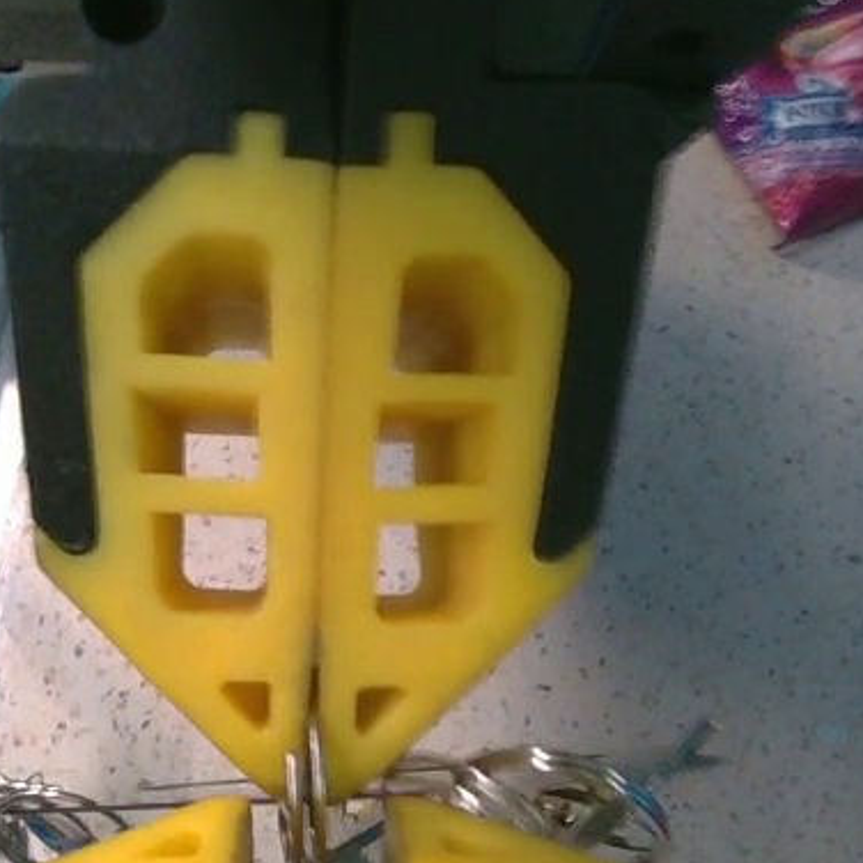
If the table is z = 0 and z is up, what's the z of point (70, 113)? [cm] Its height is 23.8 centimetres.
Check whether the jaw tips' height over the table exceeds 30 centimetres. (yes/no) no
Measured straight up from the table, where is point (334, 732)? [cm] It's 20.2 centimetres up.
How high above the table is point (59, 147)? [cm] It's 23.7 centimetres up.
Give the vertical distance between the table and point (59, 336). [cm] It's 22.7 centimetres up.
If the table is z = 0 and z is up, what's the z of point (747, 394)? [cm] Its height is 0.0 centimetres.
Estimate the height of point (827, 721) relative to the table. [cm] It's 0.0 centimetres up.
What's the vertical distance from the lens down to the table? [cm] The camera is at 29.2 centimetres.
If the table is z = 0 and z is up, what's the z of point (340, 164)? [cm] Its height is 23.6 centimetres.
